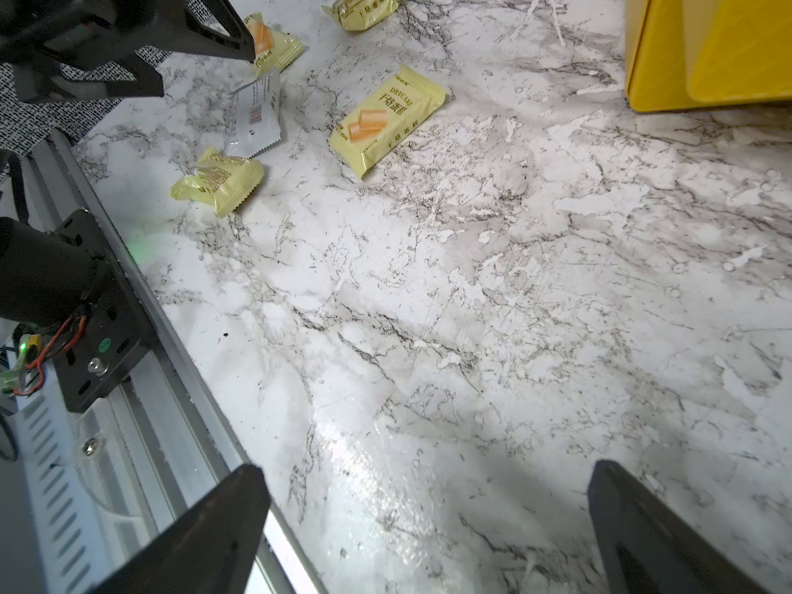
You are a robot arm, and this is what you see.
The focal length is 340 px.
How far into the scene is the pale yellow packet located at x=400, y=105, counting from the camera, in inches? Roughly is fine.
10 inches.
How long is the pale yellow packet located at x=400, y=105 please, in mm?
85 millimeters.
